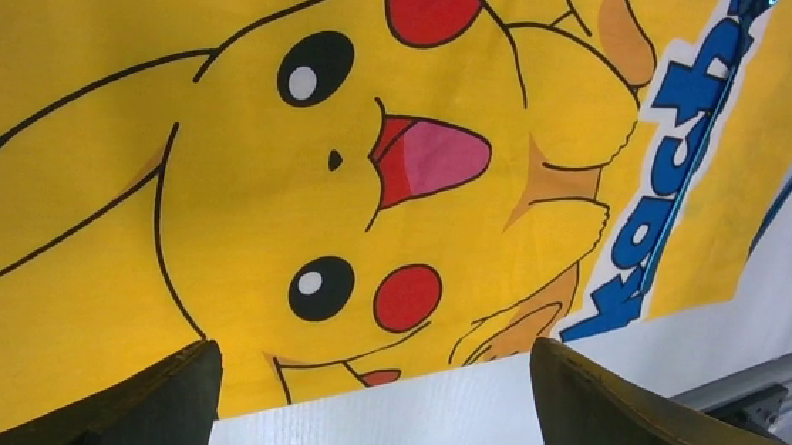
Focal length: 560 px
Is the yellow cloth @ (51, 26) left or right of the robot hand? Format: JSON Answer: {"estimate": "left"}
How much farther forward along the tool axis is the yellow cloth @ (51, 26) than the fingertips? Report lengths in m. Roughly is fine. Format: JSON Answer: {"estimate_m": 0.06}
